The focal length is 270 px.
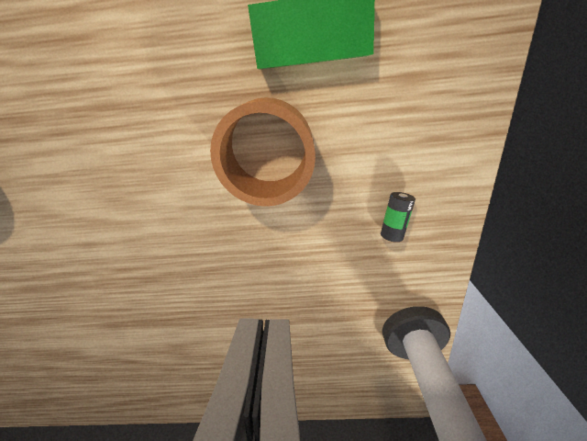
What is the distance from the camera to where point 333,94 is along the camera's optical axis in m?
0.260

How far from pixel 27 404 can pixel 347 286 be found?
655 millimetres

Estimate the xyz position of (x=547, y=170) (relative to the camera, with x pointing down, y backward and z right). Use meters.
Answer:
(-0.099, -0.542, 0.502)

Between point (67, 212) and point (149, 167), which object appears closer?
point (149, 167)

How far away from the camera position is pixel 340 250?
342mm

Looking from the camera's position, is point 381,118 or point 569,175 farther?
point 569,175

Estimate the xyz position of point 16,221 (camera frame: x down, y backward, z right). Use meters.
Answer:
(0.002, -0.335, -0.339)

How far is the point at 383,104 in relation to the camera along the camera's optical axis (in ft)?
0.864

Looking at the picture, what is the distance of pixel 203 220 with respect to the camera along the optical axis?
0.327m

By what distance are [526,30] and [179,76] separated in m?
0.308

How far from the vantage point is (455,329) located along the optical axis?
40.1cm

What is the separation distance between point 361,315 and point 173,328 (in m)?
0.282

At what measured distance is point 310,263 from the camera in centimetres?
35.3

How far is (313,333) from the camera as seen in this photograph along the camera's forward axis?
16.23 inches

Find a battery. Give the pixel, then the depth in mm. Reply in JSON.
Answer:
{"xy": [397, 216], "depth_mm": 291}

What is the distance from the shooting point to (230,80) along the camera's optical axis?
25.7 centimetres

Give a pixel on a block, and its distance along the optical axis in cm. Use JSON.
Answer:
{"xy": [311, 31], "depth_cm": 21.9}

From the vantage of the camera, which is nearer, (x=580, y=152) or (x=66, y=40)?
(x=66, y=40)

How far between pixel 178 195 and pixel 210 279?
0.124 metres
